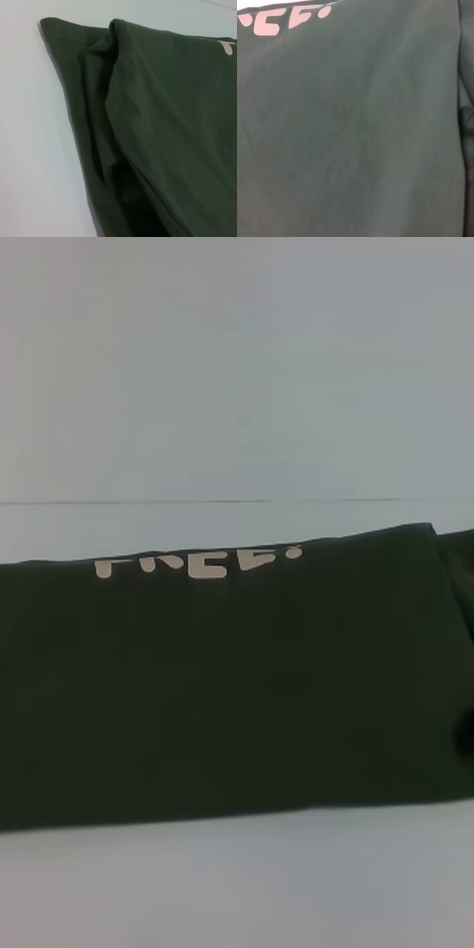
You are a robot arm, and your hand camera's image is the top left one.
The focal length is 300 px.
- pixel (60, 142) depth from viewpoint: 21.3 centimeters
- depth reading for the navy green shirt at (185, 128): 25.3 centimeters
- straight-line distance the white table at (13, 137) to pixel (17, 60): 6.5 centimeters
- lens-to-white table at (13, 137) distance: 20.1 centimeters
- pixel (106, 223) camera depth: 19.8 centimeters
